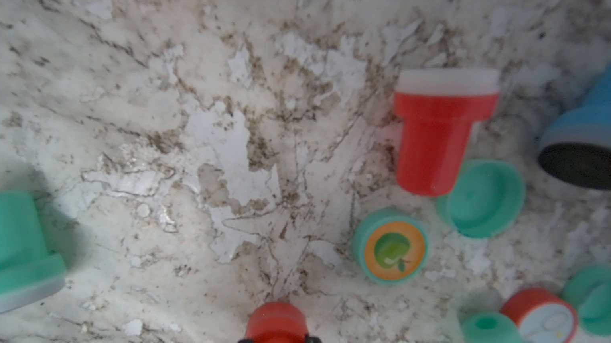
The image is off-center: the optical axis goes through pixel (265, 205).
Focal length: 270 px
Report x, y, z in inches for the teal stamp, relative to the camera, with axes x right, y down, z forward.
(-3.3, 0.6, 3.3)
